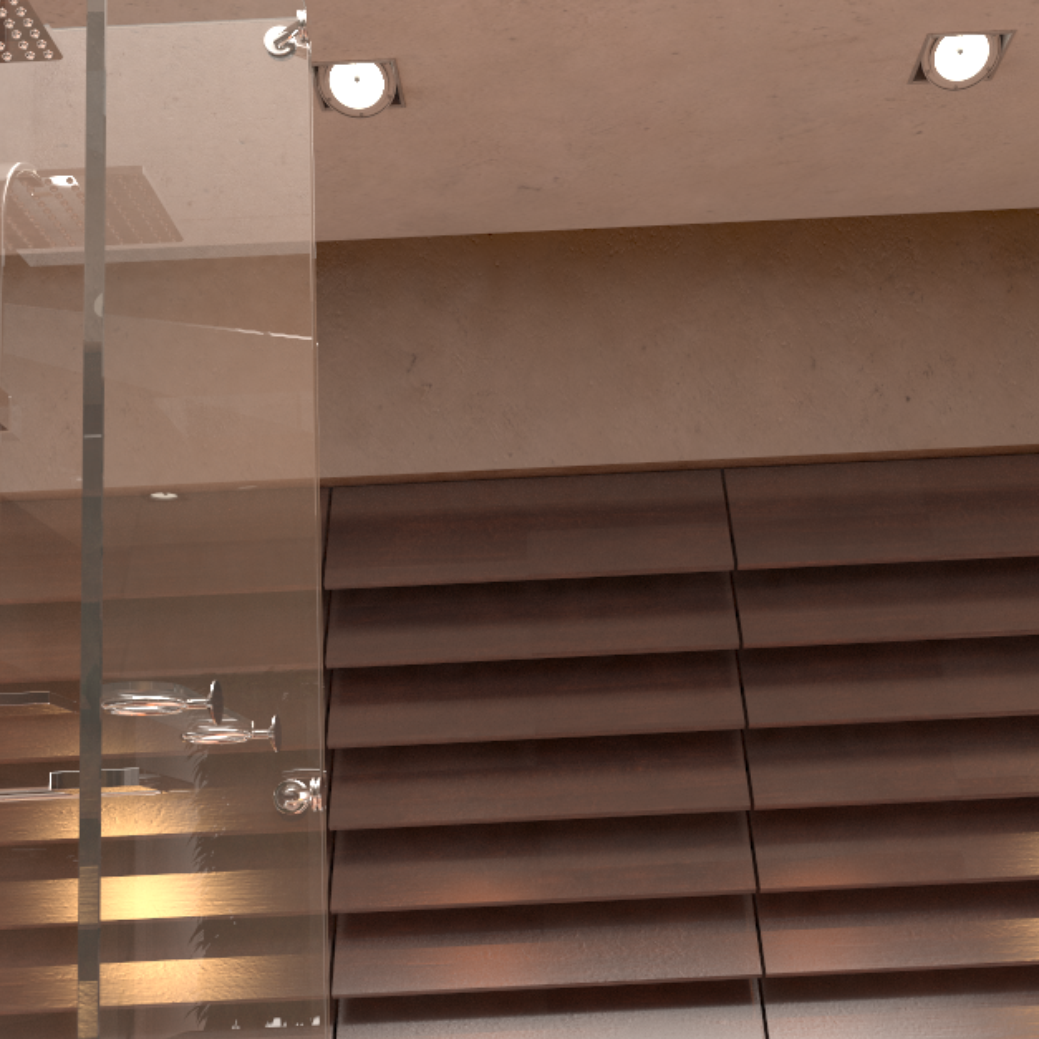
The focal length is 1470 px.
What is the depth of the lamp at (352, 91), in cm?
279.6
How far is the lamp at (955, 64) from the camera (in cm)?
280.0
